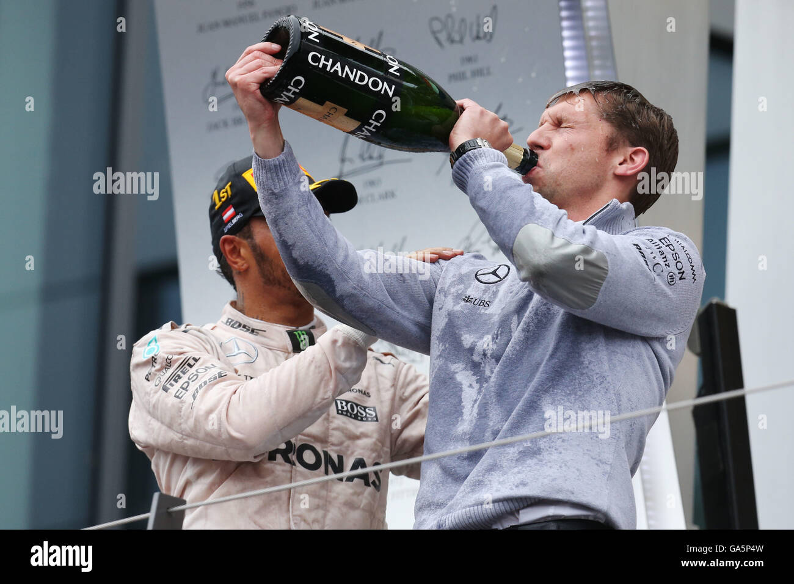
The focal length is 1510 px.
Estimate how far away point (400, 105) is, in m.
2.565
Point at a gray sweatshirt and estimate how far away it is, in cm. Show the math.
Pixel: (513, 337)
Opposite edges: (253, 171), (650, 423)
Apparent span = sqrt((650 - 253)^2 + (423 - 171)^2) = 470 px
True span: about 74.1 cm
Distance = focal length * true span / apparent span = 1510 * 74.1 / 470 = 238.1 cm
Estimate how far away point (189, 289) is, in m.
4.307
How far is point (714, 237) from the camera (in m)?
4.349
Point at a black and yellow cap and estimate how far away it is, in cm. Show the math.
Pixel: (246, 200)
Opposite edges: (209, 205), (354, 187)
Apparent span = sqrt((354 - 209)^2 + (205 - 187)^2) = 146 px
True span: about 28.9 cm
Distance = focal length * true span / apparent span = 1510 * 28.9 / 146 = 298.9 cm
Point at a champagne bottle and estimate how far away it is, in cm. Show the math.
Pixel: (364, 90)
Opposite edges: (264, 40), (531, 167)
Apparent span = sqrt((531 - 264)^2 + (167 - 40)^2) = 296 px
True span: about 49.3 cm
Distance = focal length * true span / apparent span = 1510 * 49.3 / 296 = 251.5 cm
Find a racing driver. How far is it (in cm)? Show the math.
Pixel: (272, 391)
Opposite edges: (228, 168), (304, 528)
Apparent span = sqrt((304 - 228)^2 + (528 - 168)^2) = 368 px
True span: about 66.0 cm
Distance = focal length * true span / apparent span = 1510 * 66.0 / 368 = 270.8 cm
